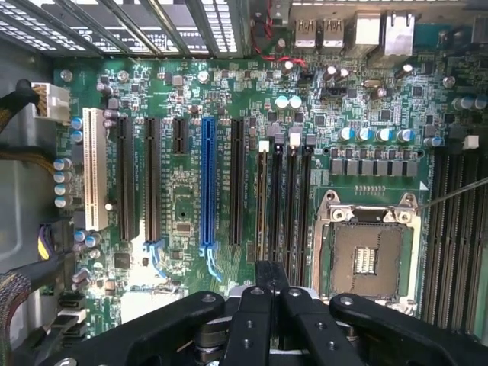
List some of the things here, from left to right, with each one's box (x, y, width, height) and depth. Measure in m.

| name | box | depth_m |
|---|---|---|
| black cable bundle | [0, 145, 56, 29] | 0.205 |
| white power connector | [32, 82, 38, 43] | 0.196 |
| green motherboard | [55, 25, 428, 311] | 0.211 |
| red wire | [262, 17, 10, 23] | 0.191 |

